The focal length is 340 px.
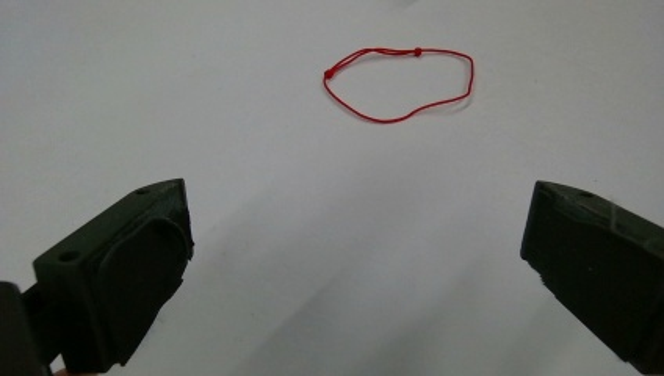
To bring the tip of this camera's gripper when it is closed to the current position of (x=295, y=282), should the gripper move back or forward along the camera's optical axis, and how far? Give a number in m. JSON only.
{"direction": "forward", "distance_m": 0.023}

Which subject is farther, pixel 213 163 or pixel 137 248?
pixel 213 163

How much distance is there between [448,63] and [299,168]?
0.111 meters

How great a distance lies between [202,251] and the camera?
144 mm

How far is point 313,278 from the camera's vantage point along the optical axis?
0.136m

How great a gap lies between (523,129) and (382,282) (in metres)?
0.108

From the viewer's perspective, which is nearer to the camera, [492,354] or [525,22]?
[492,354]

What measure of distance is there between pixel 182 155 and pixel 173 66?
2.98 inches

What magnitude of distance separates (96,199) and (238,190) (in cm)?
7.0

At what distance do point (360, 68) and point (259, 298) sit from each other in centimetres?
14.1

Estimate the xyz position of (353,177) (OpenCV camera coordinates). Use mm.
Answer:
(11, -4, 160)

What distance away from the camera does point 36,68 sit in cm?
22.0

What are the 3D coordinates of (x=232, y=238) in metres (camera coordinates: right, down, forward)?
(-0.042, 0.022, 0.147)

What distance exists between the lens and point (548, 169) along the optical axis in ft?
0.510

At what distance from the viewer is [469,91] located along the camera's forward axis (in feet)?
0.608

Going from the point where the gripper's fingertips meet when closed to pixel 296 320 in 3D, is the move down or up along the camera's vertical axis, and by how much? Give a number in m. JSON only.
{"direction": "down", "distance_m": 0.043}

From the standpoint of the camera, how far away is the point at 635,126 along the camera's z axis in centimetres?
16.6

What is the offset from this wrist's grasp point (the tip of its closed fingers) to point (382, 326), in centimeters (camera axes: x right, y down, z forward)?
(0.9, 4.5, 1.2)

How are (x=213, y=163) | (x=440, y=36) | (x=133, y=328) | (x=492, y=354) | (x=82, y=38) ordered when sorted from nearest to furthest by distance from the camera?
(x=133, y=328), (x=492, y=354), (x=213, y=163), (x=440, y=36), (x=82, y=38)

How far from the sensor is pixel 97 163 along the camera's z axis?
0.174 meters

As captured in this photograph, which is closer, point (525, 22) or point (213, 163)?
point (213, 163)

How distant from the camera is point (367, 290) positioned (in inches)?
5.18

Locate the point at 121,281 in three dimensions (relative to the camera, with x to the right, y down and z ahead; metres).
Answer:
(-0.039, 0.018, 0.063)

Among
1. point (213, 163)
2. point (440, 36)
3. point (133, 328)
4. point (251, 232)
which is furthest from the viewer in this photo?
point (440, 36)

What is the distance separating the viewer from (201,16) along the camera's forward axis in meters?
0.241

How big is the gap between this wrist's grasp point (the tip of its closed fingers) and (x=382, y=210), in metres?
0.039

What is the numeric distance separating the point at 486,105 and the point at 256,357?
0.162m
